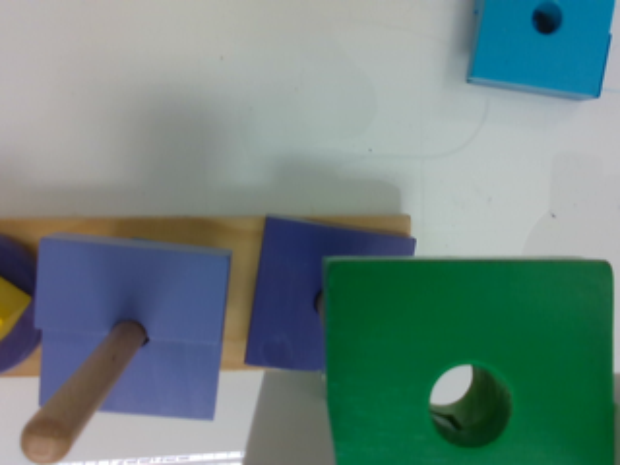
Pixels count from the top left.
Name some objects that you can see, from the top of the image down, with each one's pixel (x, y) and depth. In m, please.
1. blue wooden block: [553, 47], 0.311 m
2. wooden peg board: [241, 235], 0.316 m
3. purple round block: [18, 266], 0.292 m
4. blue wooden block: [88, 285], 0.244 m
5. yellow wooden block: [14, 301], 0.280 m
6. blue wooden block: [285, 330], 0.308 m

